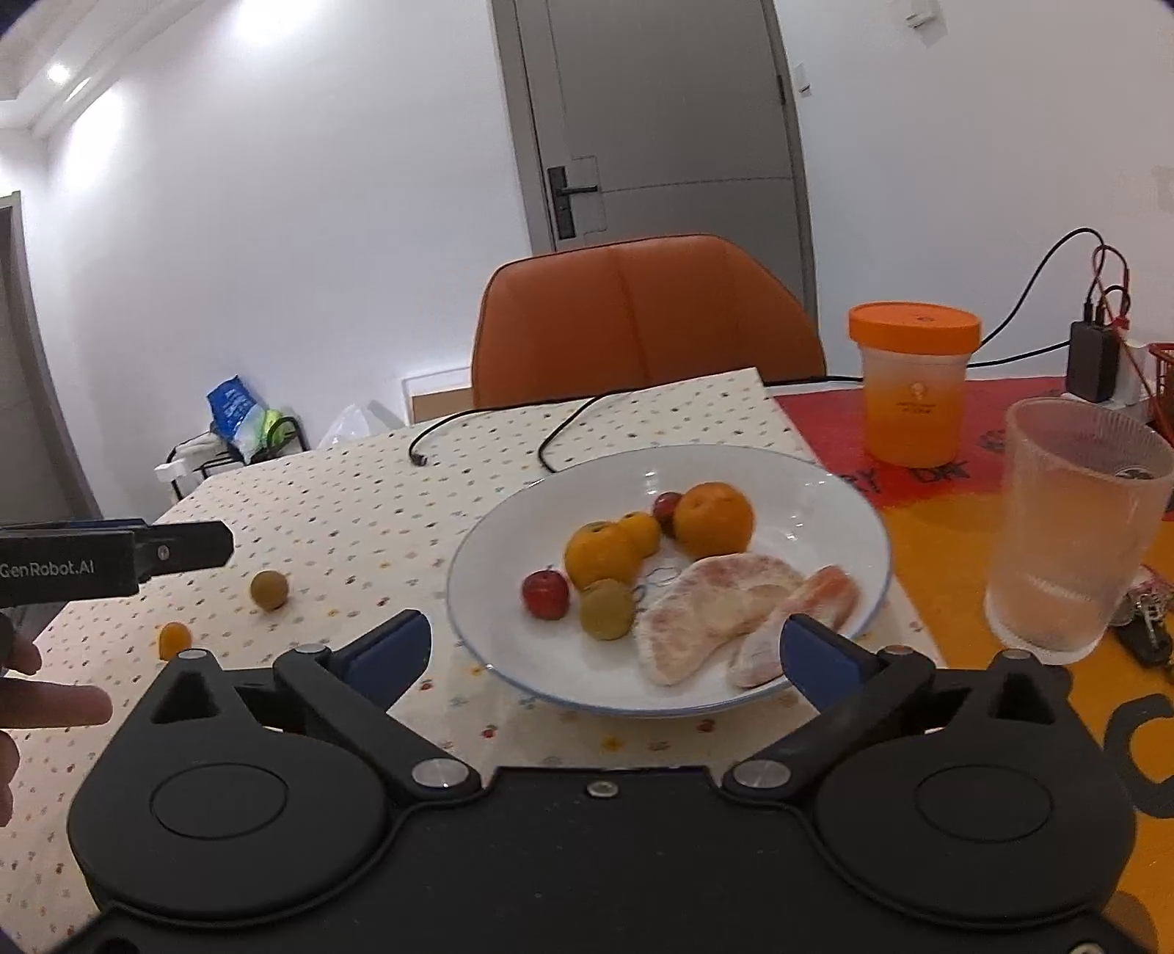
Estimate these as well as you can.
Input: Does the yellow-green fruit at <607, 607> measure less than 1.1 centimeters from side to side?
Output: no
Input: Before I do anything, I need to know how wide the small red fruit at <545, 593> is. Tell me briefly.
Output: I'd estimate 2.4 centimeters.
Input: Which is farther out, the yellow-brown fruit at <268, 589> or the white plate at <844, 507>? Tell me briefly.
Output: That's the yellow-brown fruit.
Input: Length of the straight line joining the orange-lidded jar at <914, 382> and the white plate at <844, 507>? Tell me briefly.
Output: I get 13.8 centimeters.
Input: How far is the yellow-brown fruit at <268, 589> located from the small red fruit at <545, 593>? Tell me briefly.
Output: The distance is about 19.6 centimeters.
